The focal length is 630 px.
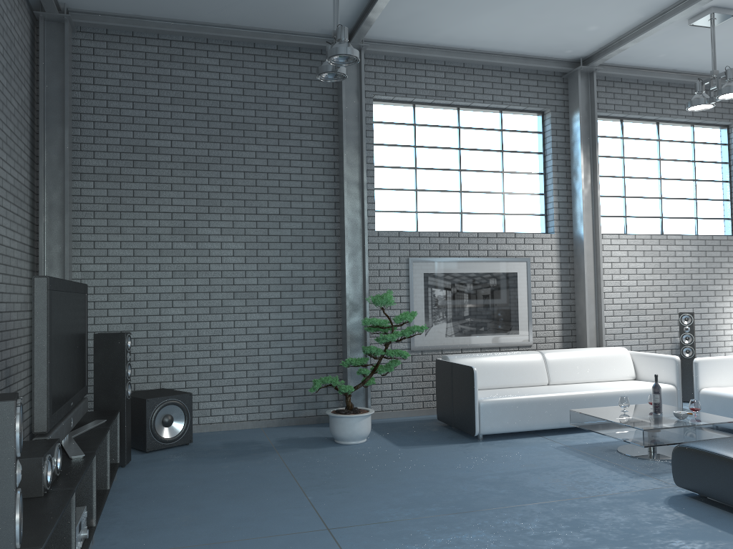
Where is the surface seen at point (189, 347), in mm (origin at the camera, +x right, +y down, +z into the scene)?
(-1740, 721, 6234)

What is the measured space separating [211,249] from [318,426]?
6.84 feet

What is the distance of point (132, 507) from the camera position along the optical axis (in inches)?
156

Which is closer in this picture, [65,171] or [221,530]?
[221,530]

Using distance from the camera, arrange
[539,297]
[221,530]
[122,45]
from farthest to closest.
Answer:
[539,297] → [122,45] → [221,530]

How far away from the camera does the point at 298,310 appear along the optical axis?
6.55 metres

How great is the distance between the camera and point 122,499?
414cm

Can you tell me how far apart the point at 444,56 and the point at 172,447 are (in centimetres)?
483

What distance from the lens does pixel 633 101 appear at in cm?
785

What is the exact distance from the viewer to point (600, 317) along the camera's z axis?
726 cm

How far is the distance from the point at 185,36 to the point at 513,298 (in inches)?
175

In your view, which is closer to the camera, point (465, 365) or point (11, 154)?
point (11, 154)

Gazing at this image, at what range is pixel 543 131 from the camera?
7647 mm

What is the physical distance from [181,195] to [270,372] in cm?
198

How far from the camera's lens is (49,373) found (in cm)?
305

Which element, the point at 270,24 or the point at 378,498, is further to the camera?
the point at 270,24

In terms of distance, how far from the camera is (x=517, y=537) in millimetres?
3352

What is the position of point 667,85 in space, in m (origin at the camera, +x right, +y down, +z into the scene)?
(3.80, -2.39, 8.01)

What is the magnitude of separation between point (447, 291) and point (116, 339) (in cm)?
352

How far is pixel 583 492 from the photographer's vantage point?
4.10 meters

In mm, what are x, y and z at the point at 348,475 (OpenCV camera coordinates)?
(-127, 1455, 4585)

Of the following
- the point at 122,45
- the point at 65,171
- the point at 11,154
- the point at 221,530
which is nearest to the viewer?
the point at 221,530

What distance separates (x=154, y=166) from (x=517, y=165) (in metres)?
4.12
